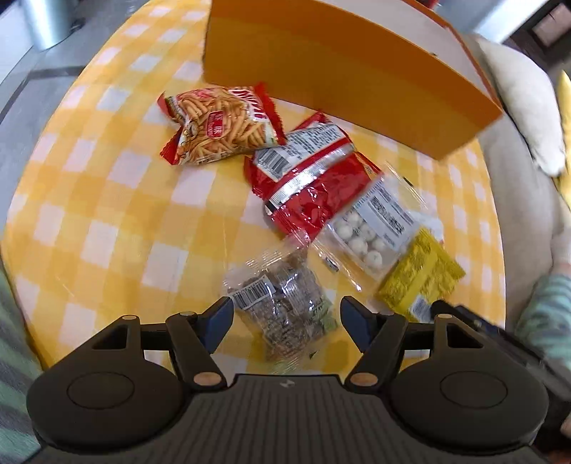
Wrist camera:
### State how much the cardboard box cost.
Can't tell from the photo.

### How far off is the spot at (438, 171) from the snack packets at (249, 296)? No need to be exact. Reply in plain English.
roughly 10 in

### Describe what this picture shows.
A black gripper is above a table with a yellow checked cloth, where several packets lie near a cardboard box.

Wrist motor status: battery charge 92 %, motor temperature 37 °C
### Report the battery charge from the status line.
The battery charge is 92 %.

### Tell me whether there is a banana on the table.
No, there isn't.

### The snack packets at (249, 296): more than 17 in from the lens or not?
no

